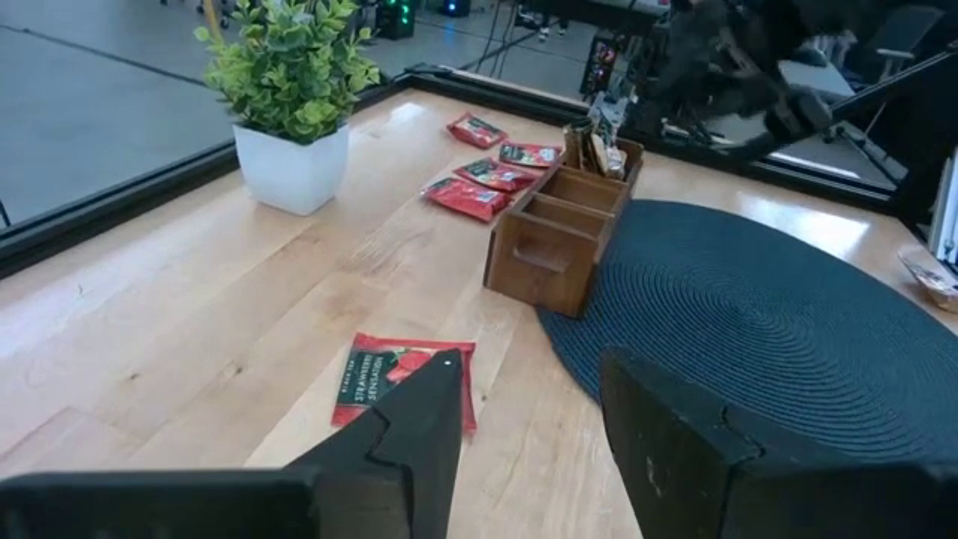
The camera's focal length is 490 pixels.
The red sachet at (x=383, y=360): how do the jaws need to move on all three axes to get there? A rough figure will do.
7 centimeters left, 9 centimeters down and 16 centimeters forward
